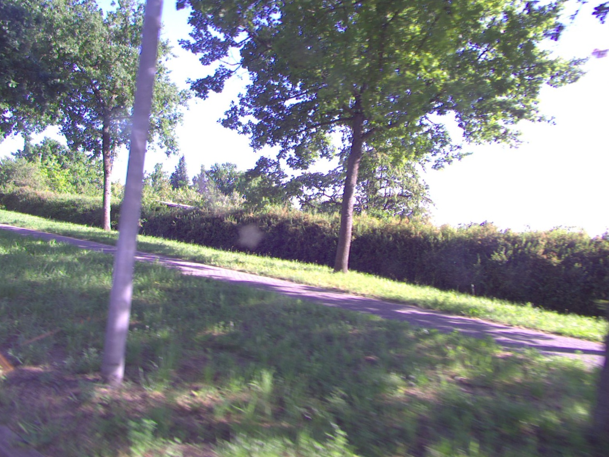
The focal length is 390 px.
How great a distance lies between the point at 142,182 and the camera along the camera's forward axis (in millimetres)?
2953

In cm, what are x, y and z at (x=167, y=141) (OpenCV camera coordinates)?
(-685, -417, 1941)

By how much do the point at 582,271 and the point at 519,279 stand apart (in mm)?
1640

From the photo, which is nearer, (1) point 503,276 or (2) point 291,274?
(2) point 291,274

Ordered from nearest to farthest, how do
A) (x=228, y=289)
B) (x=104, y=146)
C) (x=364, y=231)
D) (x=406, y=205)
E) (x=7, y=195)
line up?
(x=228, y=289), (x=364, y=231), (x=104, y=146), (x=406, y=205), (x=7, y=195)

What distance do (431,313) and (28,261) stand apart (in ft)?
27.2

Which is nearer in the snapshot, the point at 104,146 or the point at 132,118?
the point at 132,118

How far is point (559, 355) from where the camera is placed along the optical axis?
5510 mm

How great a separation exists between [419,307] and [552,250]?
6.66 m

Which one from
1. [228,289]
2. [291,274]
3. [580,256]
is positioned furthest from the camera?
[580,256]

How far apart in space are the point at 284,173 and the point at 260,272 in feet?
16.9

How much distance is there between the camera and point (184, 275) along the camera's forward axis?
29.0ft

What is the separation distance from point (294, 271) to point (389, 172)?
12103 mm

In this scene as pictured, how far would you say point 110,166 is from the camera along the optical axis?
18.3 m

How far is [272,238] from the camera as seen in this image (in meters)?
18.3

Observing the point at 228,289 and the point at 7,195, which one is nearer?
the point at 228,289

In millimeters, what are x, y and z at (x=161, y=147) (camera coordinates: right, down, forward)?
(-7454, -4052, 20208)

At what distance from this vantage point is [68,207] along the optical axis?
28521 mm

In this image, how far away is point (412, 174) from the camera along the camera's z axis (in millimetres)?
25623

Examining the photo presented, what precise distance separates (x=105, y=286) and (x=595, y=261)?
1334 cm

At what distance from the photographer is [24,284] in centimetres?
614

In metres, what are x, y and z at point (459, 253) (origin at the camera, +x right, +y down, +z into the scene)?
(5.46, 0.85, 13.83)

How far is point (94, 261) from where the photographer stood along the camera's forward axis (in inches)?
356
